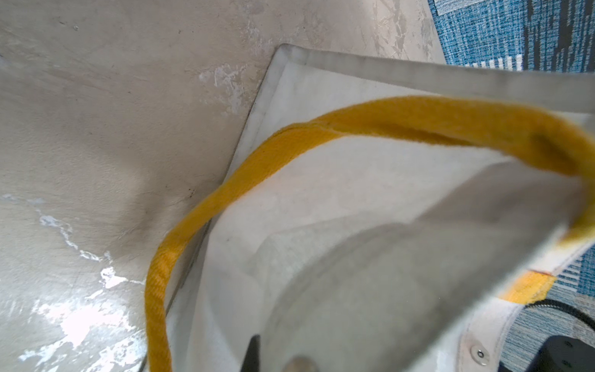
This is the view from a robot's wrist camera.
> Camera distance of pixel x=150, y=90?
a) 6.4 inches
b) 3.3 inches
a
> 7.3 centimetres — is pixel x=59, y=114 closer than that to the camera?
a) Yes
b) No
b
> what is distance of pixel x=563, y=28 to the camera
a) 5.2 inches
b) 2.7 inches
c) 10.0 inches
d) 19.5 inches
d
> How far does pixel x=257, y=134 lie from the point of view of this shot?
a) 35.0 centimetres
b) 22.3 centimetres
b
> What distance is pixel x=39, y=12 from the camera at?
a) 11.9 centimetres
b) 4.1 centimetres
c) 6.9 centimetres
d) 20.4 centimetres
a
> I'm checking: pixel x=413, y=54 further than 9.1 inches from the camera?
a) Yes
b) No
a
